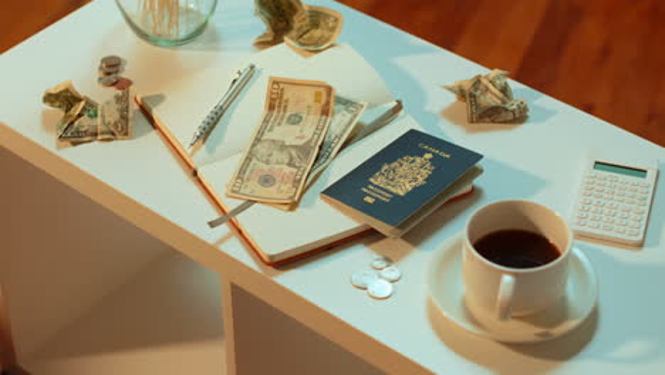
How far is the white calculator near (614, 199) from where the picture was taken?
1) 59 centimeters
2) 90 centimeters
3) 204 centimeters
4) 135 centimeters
4) 135 centimeters

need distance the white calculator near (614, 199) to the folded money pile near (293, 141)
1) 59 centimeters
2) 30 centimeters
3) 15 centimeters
2) 30 centimeters

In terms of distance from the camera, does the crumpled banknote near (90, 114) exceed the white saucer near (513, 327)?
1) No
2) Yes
2) Yes

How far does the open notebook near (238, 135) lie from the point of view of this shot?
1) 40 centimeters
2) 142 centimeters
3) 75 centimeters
2) 142 centimeters

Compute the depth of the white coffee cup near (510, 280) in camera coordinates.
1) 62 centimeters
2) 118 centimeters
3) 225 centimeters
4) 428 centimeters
2) 118 centimeters

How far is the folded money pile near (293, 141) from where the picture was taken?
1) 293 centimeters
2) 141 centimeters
2) 141 centimeters

